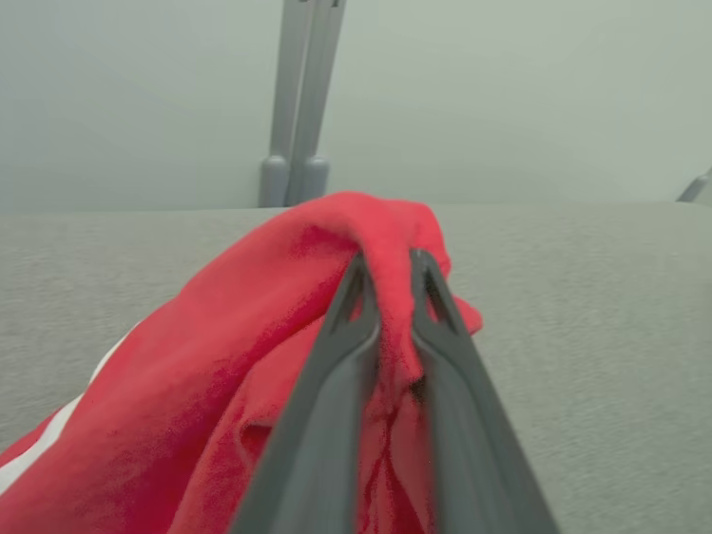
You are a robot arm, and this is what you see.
how far the spot at pixel (297, 113) from the spot at pixel (680, 380)
In millimeters, please. Digits only. -> 554
Give me the range from the camera to the spot at pixel (535, 93). In millimeters, please. Digits only. -> 738
Calculate the distance from the spot at pixel (675, 482) to the spot at pixel (507, 142). In millimeters, please. Digits only. -> 621
